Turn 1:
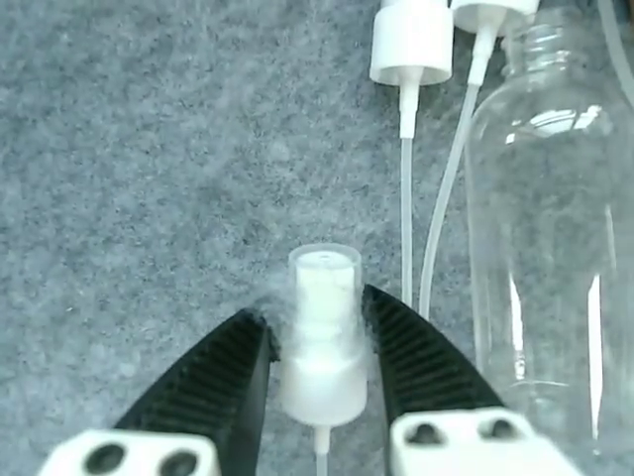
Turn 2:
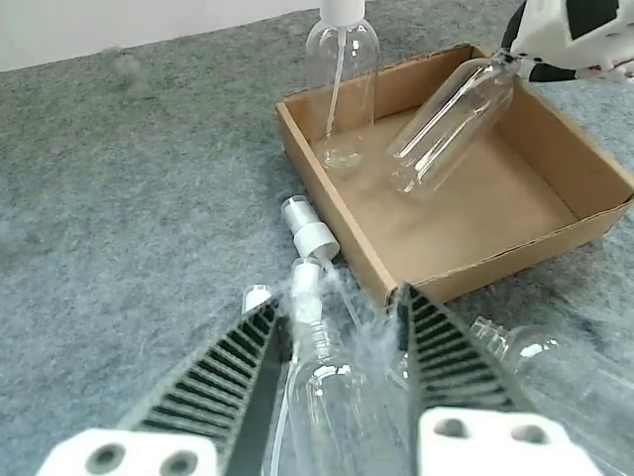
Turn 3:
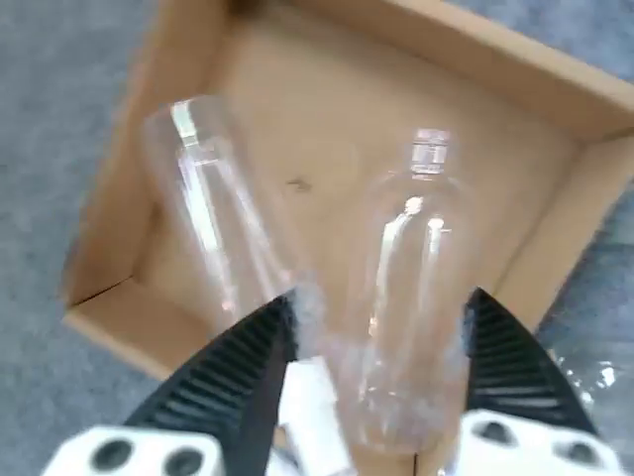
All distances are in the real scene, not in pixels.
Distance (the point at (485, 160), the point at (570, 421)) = 11.3 cm.
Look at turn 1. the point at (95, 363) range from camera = 16.2 cm.
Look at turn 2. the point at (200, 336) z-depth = 23.9 cm.
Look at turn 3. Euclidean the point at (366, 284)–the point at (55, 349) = 16.2 cm.
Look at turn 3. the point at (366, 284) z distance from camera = 18.7 cm.
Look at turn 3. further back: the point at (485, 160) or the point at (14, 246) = The point at (14, 246).
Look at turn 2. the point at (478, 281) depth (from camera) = 23.6 cm.
